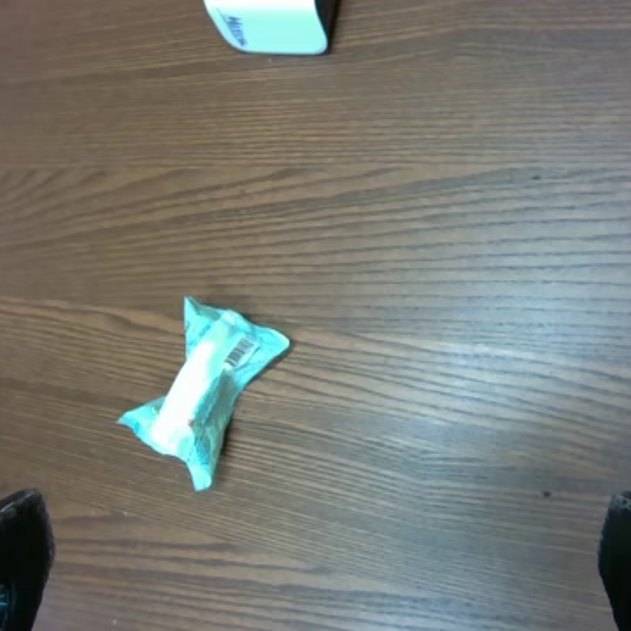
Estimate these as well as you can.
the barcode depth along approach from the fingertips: 279 mm.
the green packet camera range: 385 mm.
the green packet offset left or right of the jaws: Left 100 mm.
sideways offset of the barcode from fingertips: Left 56 mm.
